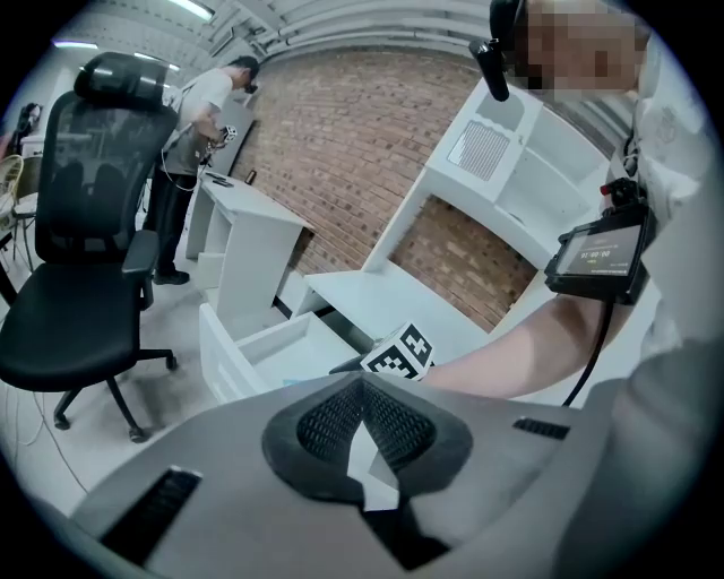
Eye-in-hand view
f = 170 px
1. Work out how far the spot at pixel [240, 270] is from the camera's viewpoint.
roughly 85.8cm
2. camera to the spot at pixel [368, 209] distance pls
roughly 100.8cm
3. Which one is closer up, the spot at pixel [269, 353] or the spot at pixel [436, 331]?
the spot at pixel [269, 353]
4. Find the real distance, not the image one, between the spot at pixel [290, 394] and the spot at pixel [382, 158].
roughly 122.3cm
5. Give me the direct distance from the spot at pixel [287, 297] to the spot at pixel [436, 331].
roughly 113.0cm
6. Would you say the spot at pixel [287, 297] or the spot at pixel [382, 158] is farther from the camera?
the spot at pixel [287, 297]
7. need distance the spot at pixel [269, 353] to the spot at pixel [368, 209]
roughly 94.2cm
